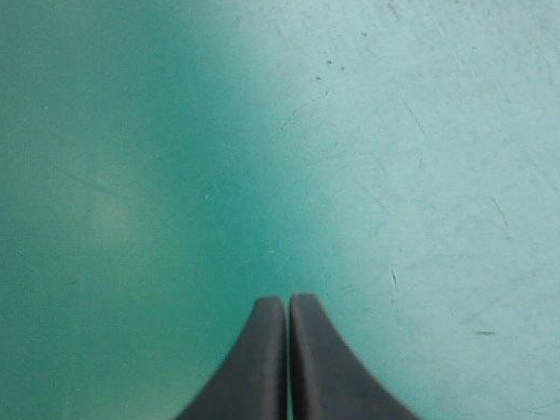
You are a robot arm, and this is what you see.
So how far away from us is the spot at pixel column 56, row 88 in this picture (cm)?
around 36.9 centimeters
So how far away from us is the spot at pixel column 142, row 170 in this picture (cm)?
around 33.3 centimeters
So how far away from us is the spot at pixel column 16, row 306 in this picture (cm)?
around 31.6 centimeters
So how far away from us is the spot at pixel column 41, row 96 in this picture (cm)?
around 36.9 centimeters
So how far away from us is the spot at pixel column 498, row 83 in this picture (cm)?
around 30.9 centimeters
So how far away from us is the spot at pixel column 499, row 186 in this picture (cm)?
around 28.8 centimeters
Say whether the spot at pixel column 207, row 89 is located less than 78 centimeters from the camera that shot this. (yes/no)
yes
